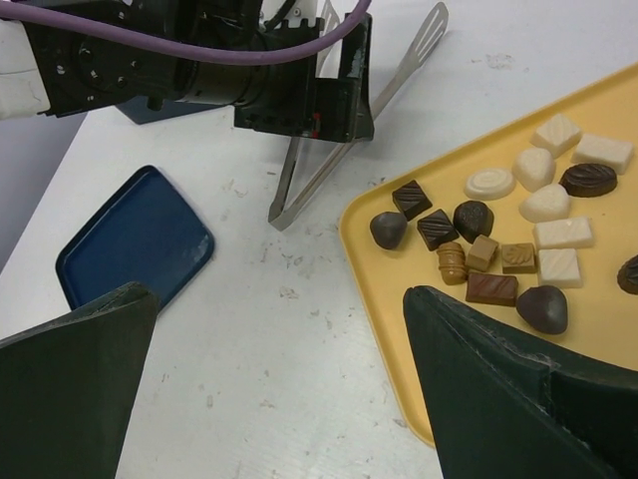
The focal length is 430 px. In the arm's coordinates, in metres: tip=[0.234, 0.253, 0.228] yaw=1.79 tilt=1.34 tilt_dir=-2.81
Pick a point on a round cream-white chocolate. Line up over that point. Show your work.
Round cream-white chocolate: pixel (490, 184)
Spot straight below the gripper: (411, 375)
Error right in the picture ≈ 0.084 m
Error up in the picture ≈ 0.141 m
Picture right, in the arm's axes = (cos(yaw), sin(yaw)) = (cos(1.79), sin(1.79)) = (-0.217, 0.976)
Picture up, in the arm's axes = (-sin(yaw), cos(yaw)) = (-0.976, -0.217)
Move = error right · picture right + error up · picture up = 0.084 · (-0.217, 0.976) + 0.141 · (-0.976, -0.217) = (-0.156, 0.051) m
Goal = tip + move = (0.234, 0.253) + (-0.156, 0.051) = (0.078, 0.304) m
Length of the move = √((-0.156)² + 0.051²) = 0.164 m
Already lined up (within 0.02 m)? 0.164 ≥ 0.02, so no
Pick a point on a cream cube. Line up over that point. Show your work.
Cream cube: pixel (555, 137)
Spot straight below the gripper: (411, 375)
Error right in the picture ≈ 0.137 m
Error up in the picture ≈ 0.168 m
Picture right, in the arm's axes = (cos(yaw), sin(yaw)) = (cos(1.79), sin(1.79)) = (-0.217, 0.976)
Picture up, in the arm's axes = (-sin(yaw), cos(yaw)) = (-0.976, -0.217)
Move = error right · picture right + error up · picture up = 0.137 · (-0.217, 0.976) + 0.168 · (-0.976, -0.217) = (-0.194, 0.097) m
Goal = tip + move = (0.234, 0.253) + (-0.194, 0.097) = (0.040, 0.350) m
Length of the move = √((-0.194)² + 0.097²) = 0.217 m
Already lined up (within 0.02 m)? 0.217 ≥ 0.02, so no
